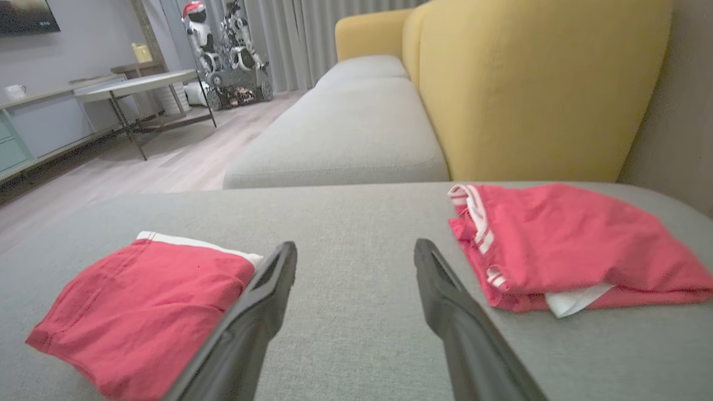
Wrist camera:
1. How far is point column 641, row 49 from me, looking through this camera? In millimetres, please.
460 mm.
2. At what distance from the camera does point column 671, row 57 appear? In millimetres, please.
470 mm.
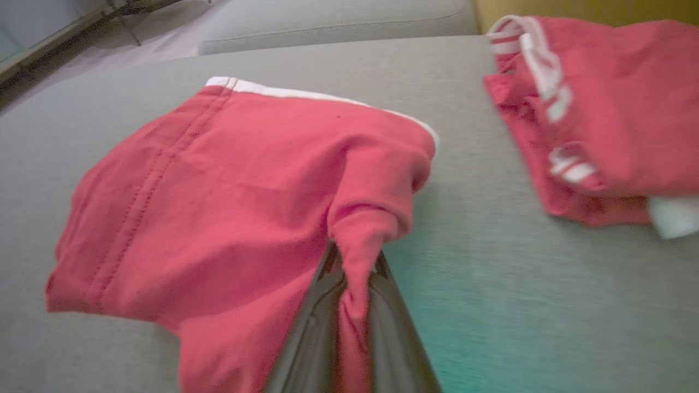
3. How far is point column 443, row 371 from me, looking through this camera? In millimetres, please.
115 mm.
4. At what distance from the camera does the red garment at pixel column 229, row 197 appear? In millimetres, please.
117 mm.
